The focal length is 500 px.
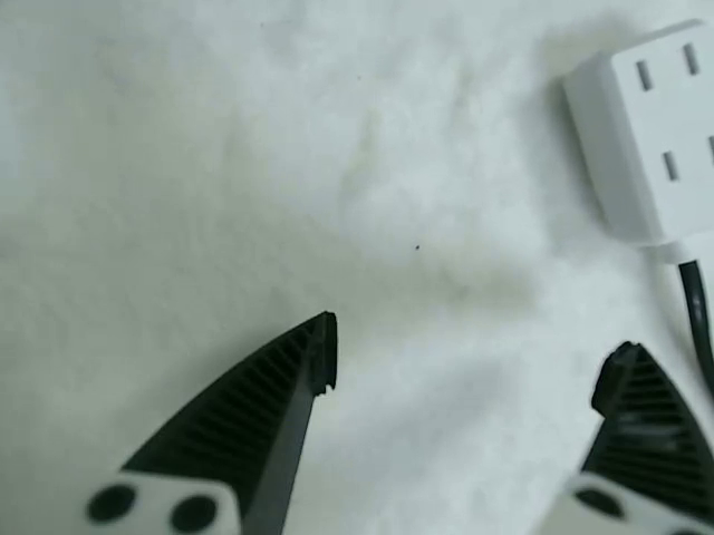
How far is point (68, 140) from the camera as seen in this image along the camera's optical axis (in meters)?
0.132

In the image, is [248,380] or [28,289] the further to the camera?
[28,289]

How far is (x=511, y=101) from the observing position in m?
0.141

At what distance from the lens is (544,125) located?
0.142 meters

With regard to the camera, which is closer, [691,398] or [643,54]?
[643,54]

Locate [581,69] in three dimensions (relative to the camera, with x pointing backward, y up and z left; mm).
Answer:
(-129, 51, -55)

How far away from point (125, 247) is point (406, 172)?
0.257 ft

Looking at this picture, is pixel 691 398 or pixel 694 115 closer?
pixel 694 115

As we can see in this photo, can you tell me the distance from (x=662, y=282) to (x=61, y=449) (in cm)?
17.4

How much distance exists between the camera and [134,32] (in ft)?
0.434

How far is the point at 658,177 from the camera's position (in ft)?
0.411

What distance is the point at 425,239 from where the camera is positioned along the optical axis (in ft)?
0.462

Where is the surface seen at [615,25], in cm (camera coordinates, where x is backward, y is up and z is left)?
(-14.3, 6.9, -7.1)

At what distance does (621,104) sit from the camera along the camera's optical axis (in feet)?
0.405

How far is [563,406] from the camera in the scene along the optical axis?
0.146 m

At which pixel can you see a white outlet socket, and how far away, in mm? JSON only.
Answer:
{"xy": [658, 135], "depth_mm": 125}

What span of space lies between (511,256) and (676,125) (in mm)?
51

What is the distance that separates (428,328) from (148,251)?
0.259ft
